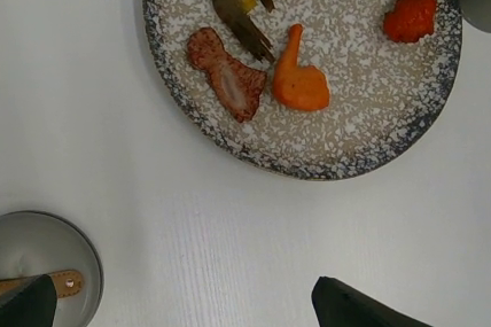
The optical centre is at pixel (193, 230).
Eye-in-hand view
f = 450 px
- Tell me the x, y, z offset in mm from the gripper's fingertips to the disc, along camera axes x right, y down, z forward.
= (-120, -9, 173)
- How far is the food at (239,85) from the fingertips along the camera's axes (x right, y down, z forward)? Express x, y, z in mm as the signed offset from the fingertips to it.
= (38, -134, 205)
